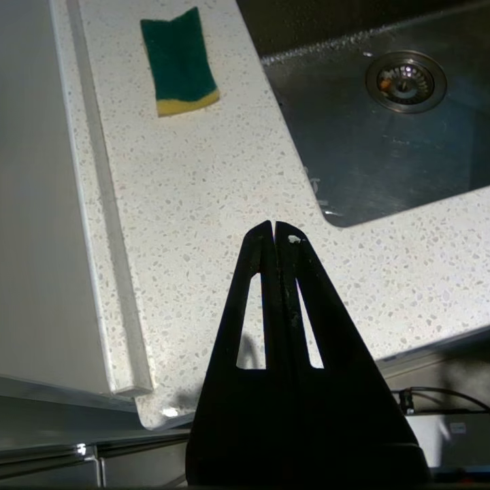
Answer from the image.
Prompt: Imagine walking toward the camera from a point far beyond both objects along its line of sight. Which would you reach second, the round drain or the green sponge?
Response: the green sponge

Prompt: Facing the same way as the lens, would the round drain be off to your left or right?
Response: right

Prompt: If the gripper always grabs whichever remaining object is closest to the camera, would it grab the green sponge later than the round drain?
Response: no

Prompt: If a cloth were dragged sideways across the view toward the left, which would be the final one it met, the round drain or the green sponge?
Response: the green sponge

